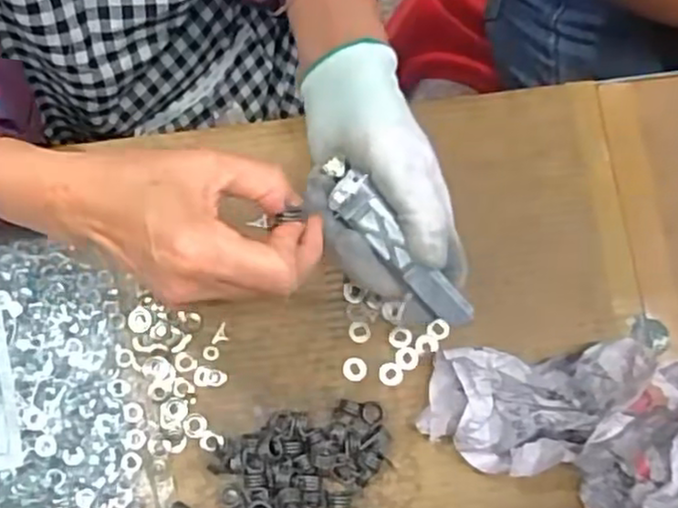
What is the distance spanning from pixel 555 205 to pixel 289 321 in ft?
0.65

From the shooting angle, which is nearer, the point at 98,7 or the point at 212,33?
the point at 98,7

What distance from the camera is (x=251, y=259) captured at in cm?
30.4

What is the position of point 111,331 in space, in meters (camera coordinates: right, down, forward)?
(-0.151, 0.052, 0.442)

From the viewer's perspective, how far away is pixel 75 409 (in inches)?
16.60

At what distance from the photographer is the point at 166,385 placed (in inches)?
17.38

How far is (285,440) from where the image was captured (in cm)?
43.1

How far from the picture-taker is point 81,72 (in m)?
0.49

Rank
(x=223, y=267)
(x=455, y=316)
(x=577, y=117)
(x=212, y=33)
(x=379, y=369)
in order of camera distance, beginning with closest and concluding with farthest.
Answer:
(x=223, y=267), (x=455, y=316), (x=379, y=369), (x=577, y=117), (x=212, y=33)

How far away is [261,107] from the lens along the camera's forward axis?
2.077 feet

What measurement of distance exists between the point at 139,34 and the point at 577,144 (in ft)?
1.04

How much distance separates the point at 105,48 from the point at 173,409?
0.845 ft

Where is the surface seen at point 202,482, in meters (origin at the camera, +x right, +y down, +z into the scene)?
(-0.089, 0.147, 0.430)

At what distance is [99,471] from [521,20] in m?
0.56

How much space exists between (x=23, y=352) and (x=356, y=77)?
0.863ft

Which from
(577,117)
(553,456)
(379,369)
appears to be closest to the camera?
(553,456)

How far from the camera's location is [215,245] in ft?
0.99

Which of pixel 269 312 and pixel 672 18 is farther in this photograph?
pixel 672 18

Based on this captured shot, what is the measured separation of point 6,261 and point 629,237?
16.53 inches

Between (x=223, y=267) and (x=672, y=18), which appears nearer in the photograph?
(x=223, y=267)

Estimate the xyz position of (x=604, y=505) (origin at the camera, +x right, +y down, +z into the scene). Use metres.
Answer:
(0.162, 0.157, 0.438)

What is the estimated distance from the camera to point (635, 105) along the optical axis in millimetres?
529

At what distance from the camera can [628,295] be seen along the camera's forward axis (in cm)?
48.8
